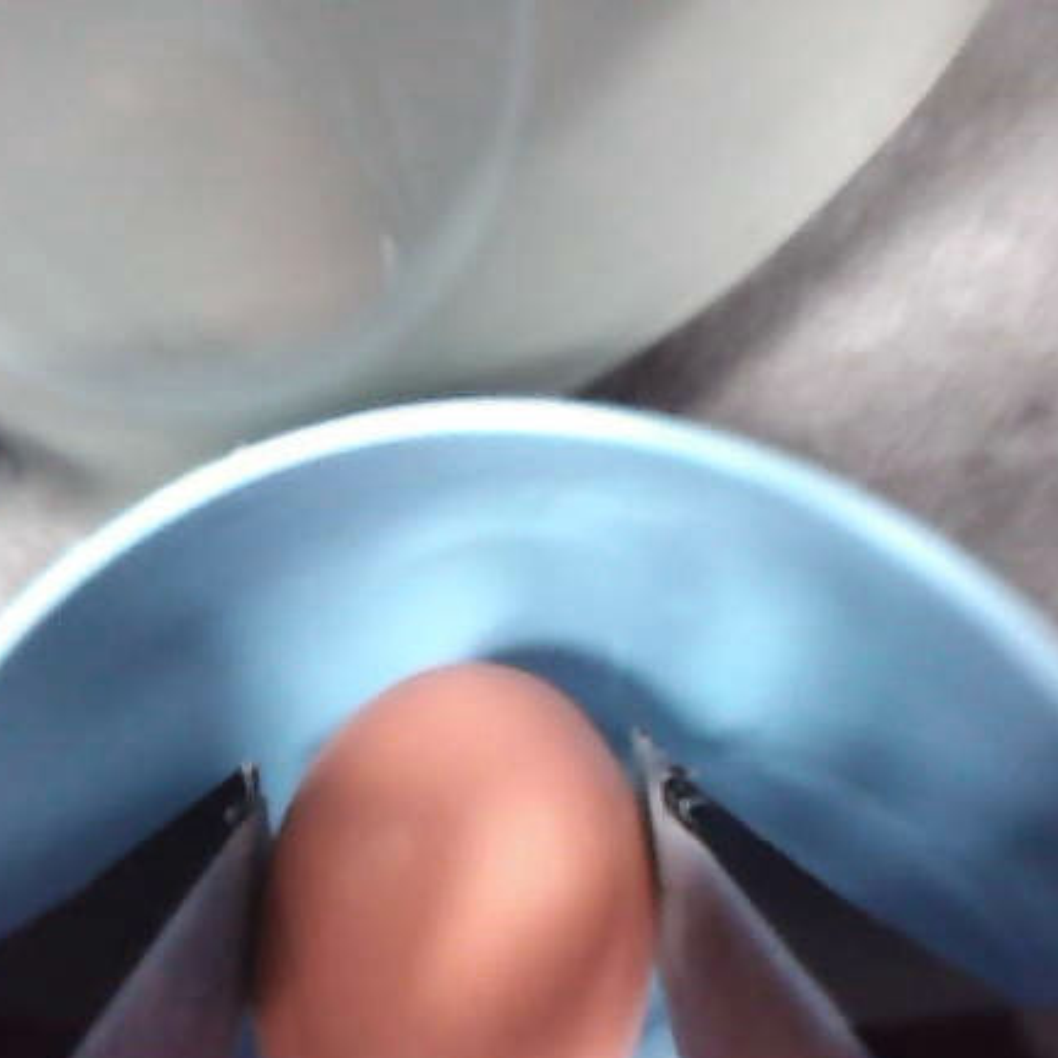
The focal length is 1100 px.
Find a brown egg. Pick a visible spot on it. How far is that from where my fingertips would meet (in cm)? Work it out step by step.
Where the fingertips would meet: at (455, 795), depth ≈ 13.4 cm
Brown egg: at (463, 893), depth ≈ 10.3 cm
Forward = object depth − fingertip depth = 10.3 − 13.4 = -3.1 cm
Right of the fingertips ≈ 0.1 cm
Down from the fingertips ≈ 0.3 cm
Total distance = √(forward² + right² + down²) = √((-3.1)² + 0.1² + 0.3²) = 3.1 cm
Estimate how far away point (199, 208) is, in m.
0.156
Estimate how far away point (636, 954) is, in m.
0.111
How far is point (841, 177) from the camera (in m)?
0.124
